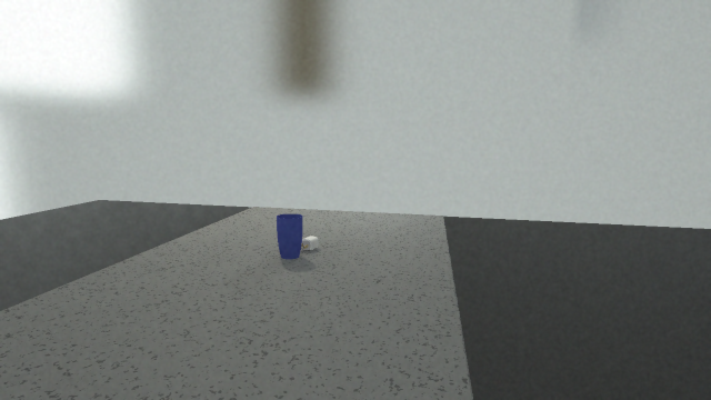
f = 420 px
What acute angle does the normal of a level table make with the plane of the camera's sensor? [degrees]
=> 9°.
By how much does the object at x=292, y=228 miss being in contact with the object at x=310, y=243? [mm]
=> 10mm.
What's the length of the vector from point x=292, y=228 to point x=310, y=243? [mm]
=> 84mm.
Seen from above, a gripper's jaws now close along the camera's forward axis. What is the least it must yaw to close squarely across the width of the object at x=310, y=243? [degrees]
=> 65°.
